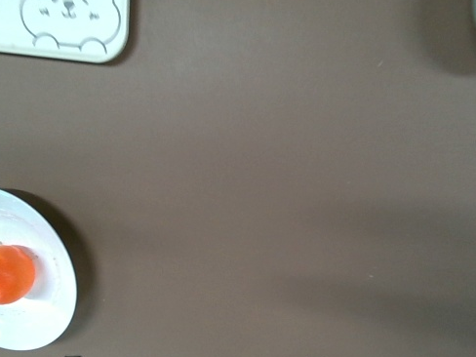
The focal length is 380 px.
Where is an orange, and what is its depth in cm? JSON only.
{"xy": [1, 272], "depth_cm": 44.6}
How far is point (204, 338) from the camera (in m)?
0.481
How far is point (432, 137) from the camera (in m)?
0.361
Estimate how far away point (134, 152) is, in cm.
42.8
